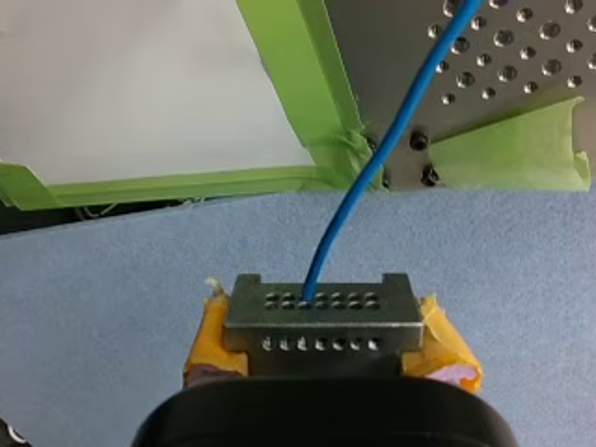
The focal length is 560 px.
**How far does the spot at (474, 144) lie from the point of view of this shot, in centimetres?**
Roughly 31.4 cm.

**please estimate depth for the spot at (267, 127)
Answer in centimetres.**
Roughly 35.7 cm.

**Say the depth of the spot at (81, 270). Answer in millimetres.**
Roughly 493 mm.

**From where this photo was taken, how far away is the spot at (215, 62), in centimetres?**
Roughly 32.5 cm.

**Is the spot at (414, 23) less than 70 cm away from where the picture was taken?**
Yes.

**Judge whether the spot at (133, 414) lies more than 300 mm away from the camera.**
Yes.

